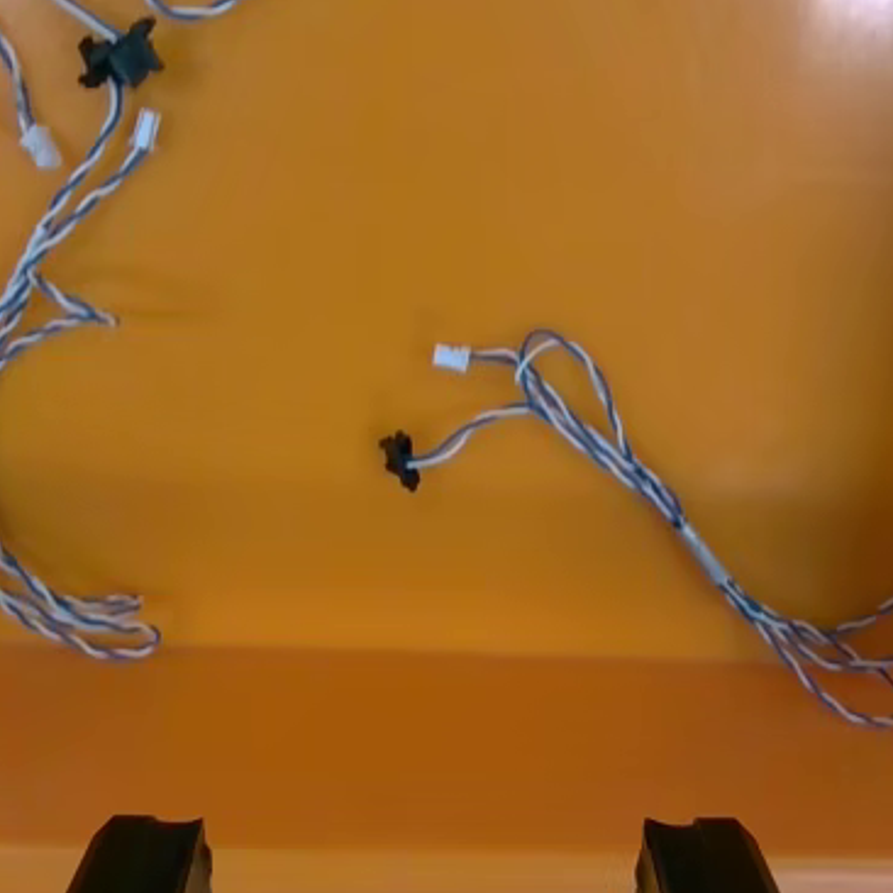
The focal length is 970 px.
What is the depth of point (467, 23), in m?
0.208
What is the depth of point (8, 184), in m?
0.214
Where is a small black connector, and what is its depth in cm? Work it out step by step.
Location: (130, 57)
Opposite edges: (85, 63), (152, 49)
Size in the image = √((152 - 85)² + (63 - 49)²) = 68 px
Physical size ≈ 1.4 cm
Distance from the camera = focal length · physical size / size in the image = 970 · 1.4 / 68 = 20.0 cm
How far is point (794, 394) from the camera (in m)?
0.239
